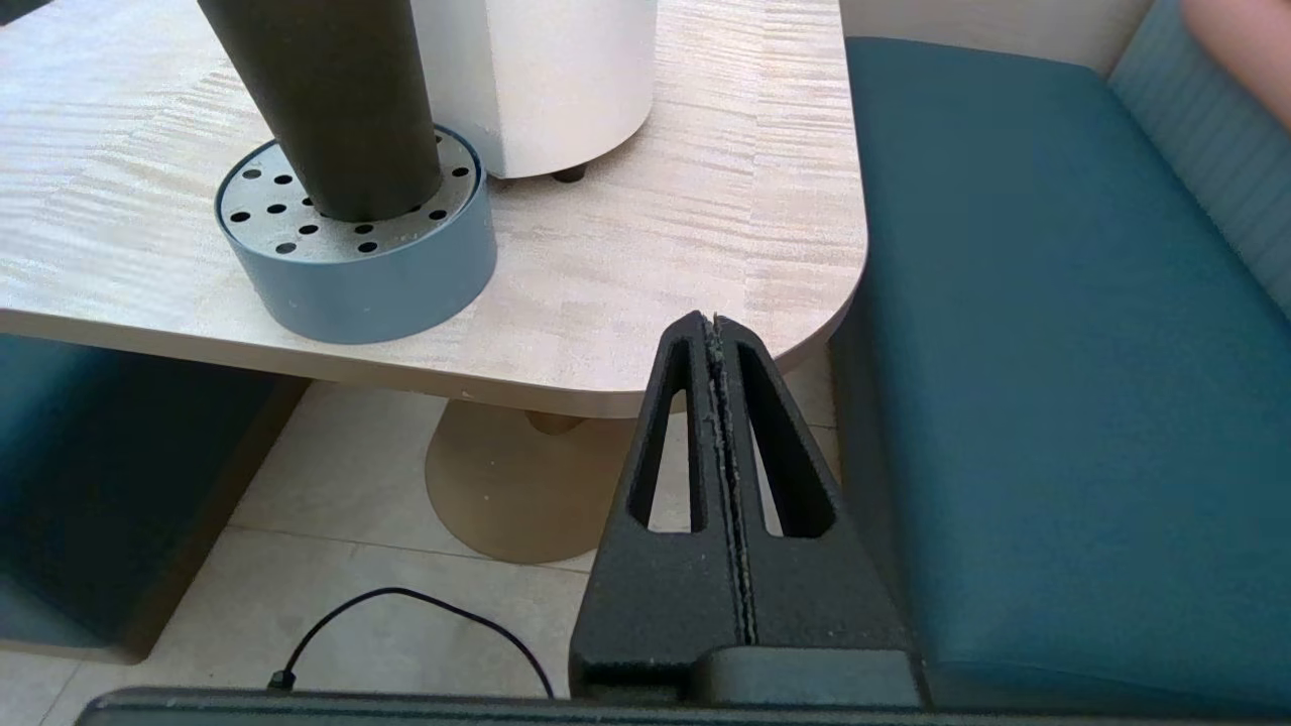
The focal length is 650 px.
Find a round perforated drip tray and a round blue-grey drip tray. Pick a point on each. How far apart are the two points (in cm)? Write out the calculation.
Round perforated drip tray: at (270, 218), depth ~ 29.1 cm
Round blue-grey drip tray: at (360, 280), depth ~ 28.1 cm
Gap in the image plane ~ 5.4 cm
Depth gap = 29.1 - 28.1 = 1.0 cm
Total distance = sqrt(gap in the image plane**2 + depth gap**2) = sqrt(5.4**2 + 1.0**2) = 5.5 cm
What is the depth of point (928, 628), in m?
0.569
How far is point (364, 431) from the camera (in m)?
1.179
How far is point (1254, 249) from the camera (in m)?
0.842
